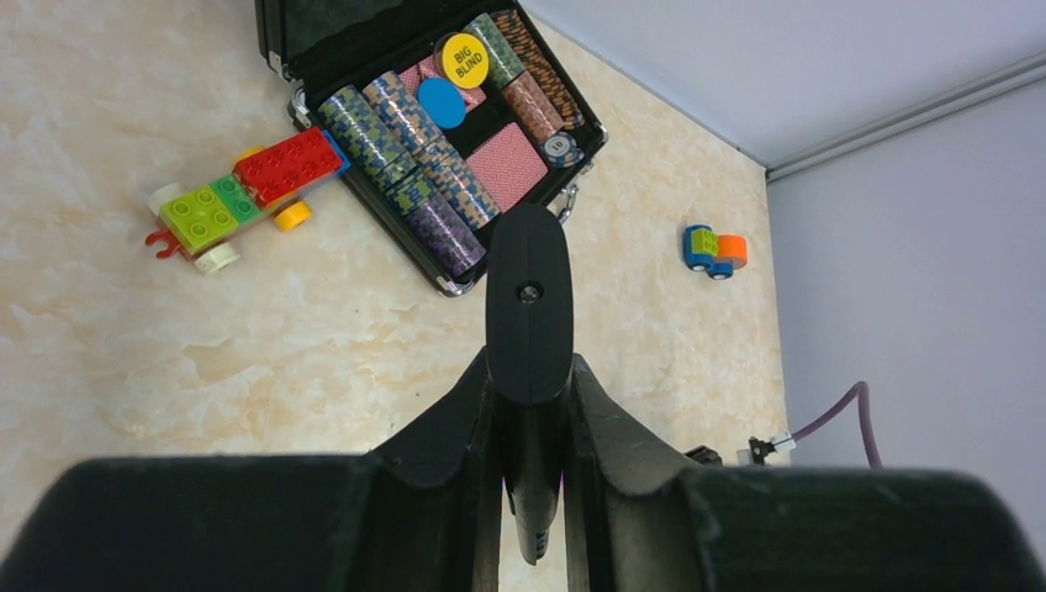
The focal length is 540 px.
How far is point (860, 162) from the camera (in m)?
0.880
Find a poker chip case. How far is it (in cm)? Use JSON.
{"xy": [336, 43], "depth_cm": 42.6}
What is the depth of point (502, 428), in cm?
10.0
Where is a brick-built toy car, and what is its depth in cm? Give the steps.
Location: (713, 253)
Edge pixels: (682, 244), (745, 263)
Size in the image = sqrt((745 - 682)**2 + (263 - 244)**2) = 66 px
True size ~ 9.5 cm
Depth = focal length * true size / size in the image = 540 * 9.5 / 66 = 77.7 cm
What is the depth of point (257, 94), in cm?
42.2
